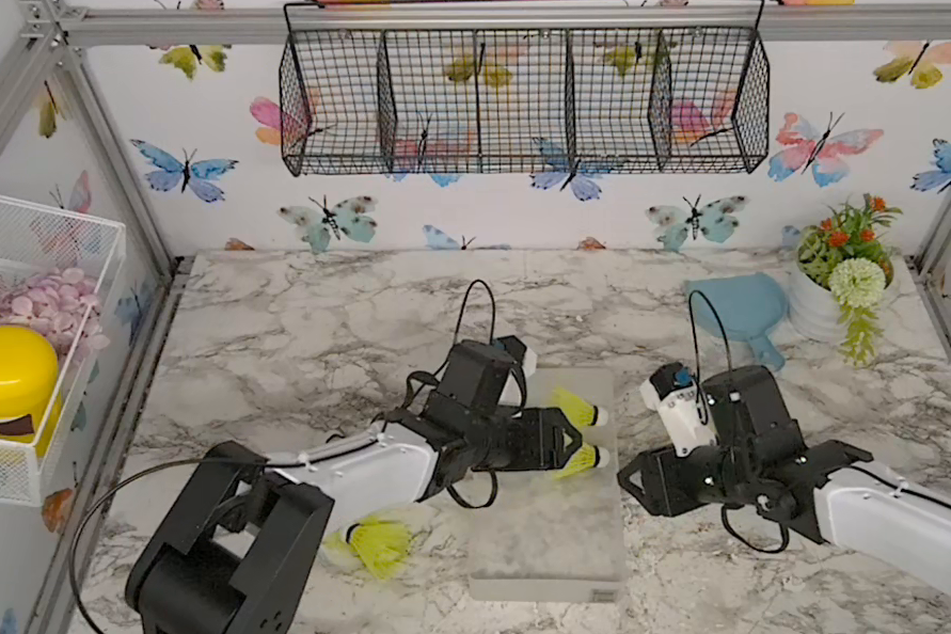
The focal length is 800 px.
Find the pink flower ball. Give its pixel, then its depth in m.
(64, 305), 0.705 m
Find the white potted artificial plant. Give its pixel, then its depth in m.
(845, 264), 1.015 m
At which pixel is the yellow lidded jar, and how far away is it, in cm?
(6, 378), 64.1 cm
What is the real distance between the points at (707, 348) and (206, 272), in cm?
75.5
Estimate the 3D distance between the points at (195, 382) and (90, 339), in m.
0.379
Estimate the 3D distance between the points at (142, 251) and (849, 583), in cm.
106.3
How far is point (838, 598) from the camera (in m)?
0.904
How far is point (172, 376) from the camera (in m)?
1.107
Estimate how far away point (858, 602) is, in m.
0.901
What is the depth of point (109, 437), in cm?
109.8
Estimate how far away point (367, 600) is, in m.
0.903
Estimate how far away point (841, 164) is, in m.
1.139
